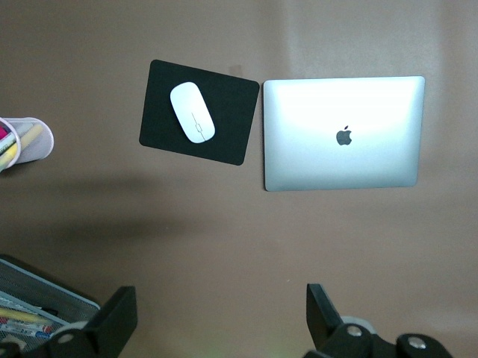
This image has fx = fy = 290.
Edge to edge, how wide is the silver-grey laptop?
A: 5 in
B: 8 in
B
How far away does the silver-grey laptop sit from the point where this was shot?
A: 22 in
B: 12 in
A
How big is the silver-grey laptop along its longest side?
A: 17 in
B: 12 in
B
